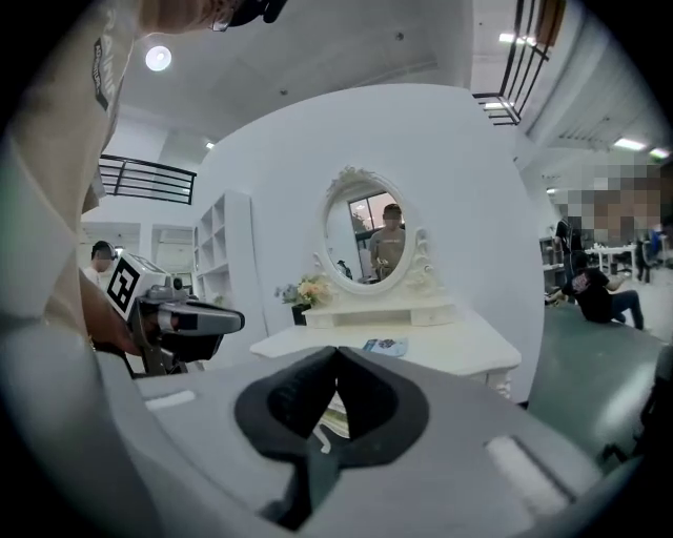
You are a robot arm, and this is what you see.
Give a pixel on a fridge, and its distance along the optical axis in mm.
There isn't a fridge in this view.
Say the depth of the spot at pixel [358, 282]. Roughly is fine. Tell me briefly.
Looks like 898 millimetres.
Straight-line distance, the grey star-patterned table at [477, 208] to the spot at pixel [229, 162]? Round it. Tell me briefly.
I can't see the grey star-patterned table here.
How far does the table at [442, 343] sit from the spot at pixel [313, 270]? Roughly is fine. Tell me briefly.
~797 millimetres
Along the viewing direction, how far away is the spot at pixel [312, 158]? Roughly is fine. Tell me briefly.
Looks like 1009 millimetres.
